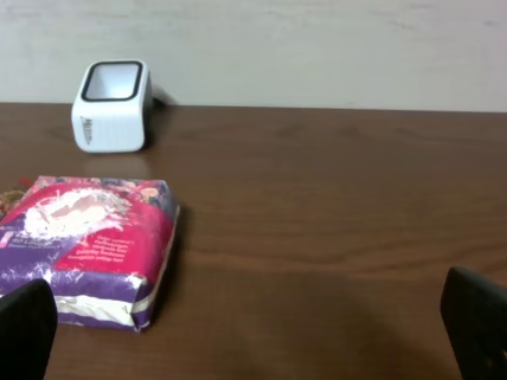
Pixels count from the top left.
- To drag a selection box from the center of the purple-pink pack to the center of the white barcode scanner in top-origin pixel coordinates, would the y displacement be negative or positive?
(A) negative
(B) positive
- (A)
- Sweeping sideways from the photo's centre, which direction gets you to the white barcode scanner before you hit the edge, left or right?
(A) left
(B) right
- (A)
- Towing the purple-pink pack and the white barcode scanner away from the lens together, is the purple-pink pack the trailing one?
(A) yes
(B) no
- (A)
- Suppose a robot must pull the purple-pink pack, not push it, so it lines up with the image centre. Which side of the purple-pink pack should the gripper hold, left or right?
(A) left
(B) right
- (B)
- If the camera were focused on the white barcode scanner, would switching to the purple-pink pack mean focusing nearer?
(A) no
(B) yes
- (B)
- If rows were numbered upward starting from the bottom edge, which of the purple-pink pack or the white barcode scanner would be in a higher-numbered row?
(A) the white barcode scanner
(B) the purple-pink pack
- (A)
